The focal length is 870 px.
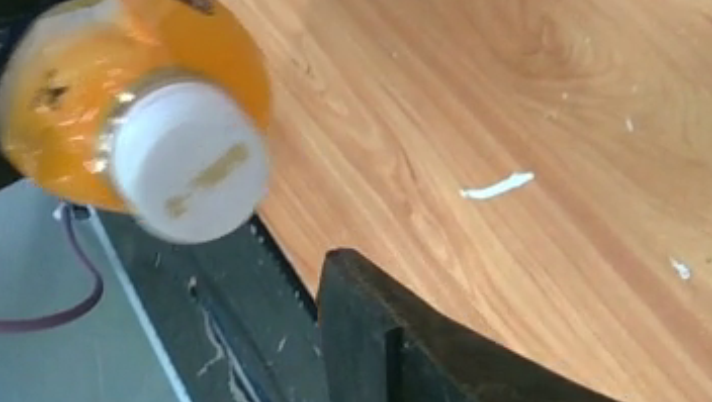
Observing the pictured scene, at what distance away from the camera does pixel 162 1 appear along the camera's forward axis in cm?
19.4

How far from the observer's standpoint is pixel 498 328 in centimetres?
33.5

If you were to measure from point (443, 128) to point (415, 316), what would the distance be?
0.804ft

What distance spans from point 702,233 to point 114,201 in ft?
0.58

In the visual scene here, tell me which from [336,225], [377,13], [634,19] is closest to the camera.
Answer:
[634,19]

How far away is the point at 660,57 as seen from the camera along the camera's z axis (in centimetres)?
28.3

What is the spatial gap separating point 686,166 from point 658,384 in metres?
0.07

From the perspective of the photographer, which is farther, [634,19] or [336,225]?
[336,225]

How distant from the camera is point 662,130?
28.5 cm

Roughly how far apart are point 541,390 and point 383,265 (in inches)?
11.41

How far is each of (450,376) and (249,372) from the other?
1.225 feet

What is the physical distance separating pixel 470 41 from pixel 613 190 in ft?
0.26

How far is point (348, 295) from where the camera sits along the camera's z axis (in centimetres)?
12.0

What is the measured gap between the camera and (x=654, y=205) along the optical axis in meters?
0.29

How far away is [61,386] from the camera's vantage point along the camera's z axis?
63.9 cm

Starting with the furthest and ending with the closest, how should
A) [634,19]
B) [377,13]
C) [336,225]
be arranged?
1. [336,225]
2. [377,13]
3. [634,19]

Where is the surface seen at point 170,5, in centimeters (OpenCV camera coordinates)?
(-4.3, -4.5, 19.4)

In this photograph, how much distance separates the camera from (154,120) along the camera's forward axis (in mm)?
165

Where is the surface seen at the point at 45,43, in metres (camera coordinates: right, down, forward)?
(-0.070, -0.036, 0.187)

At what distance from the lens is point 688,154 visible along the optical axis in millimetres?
279

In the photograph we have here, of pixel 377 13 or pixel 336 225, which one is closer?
pixel 377 13

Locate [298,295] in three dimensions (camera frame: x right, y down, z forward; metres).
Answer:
(-0.029, 0.045, 0.423)
